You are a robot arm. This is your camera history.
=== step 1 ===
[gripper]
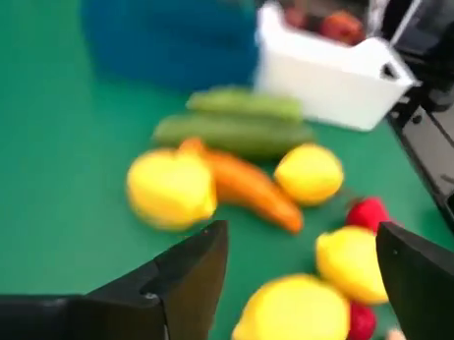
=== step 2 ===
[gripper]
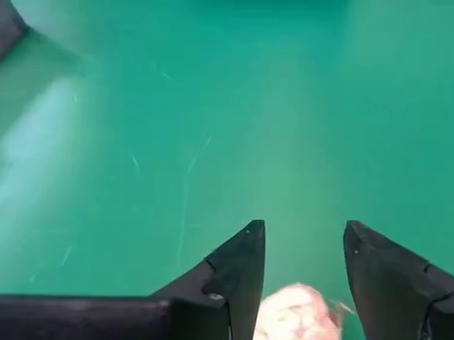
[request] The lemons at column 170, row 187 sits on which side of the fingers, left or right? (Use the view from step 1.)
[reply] left
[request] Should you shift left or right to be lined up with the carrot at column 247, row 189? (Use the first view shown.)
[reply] left
